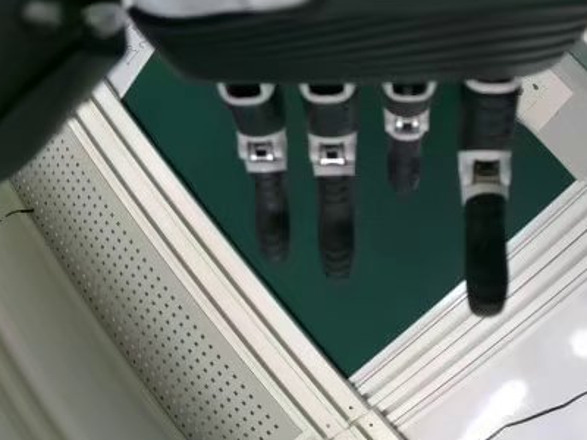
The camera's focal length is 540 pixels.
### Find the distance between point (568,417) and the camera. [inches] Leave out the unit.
25.5

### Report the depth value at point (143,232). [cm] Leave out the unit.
86.1

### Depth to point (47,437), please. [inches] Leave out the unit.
25.6

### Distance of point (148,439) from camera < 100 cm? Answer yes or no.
yes

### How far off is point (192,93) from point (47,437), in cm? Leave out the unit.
54.9

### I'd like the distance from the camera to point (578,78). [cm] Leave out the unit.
52.5

